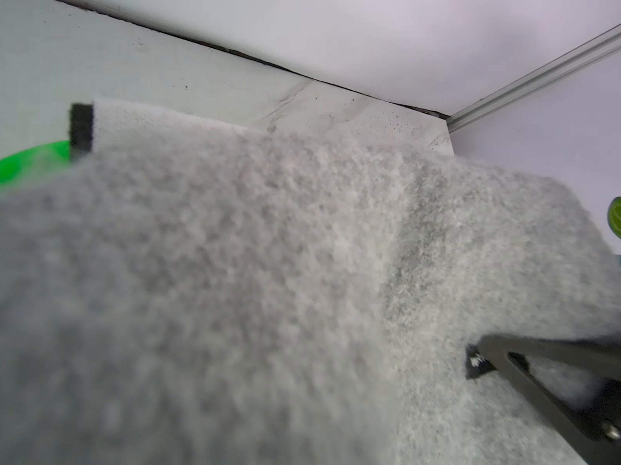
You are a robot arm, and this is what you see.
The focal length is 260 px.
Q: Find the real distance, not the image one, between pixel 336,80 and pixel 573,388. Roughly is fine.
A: 371mm
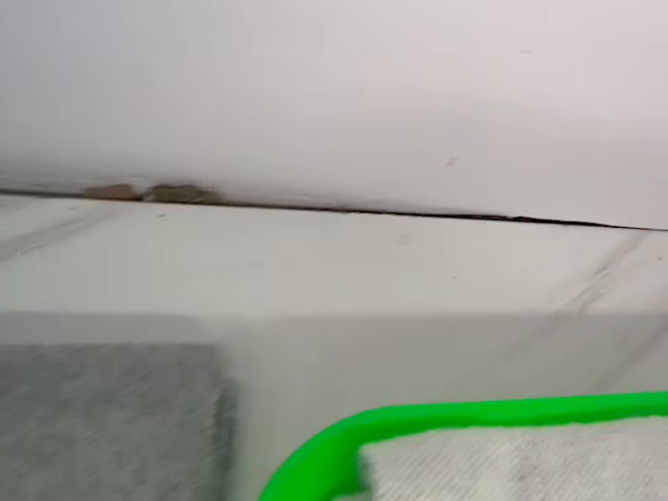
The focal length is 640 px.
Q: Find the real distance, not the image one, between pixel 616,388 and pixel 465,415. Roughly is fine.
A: 183mm
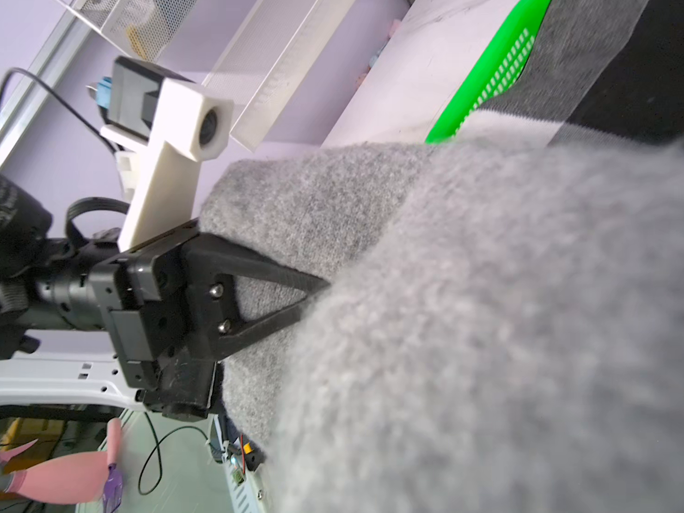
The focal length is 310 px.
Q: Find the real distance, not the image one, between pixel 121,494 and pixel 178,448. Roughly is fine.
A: 193mm
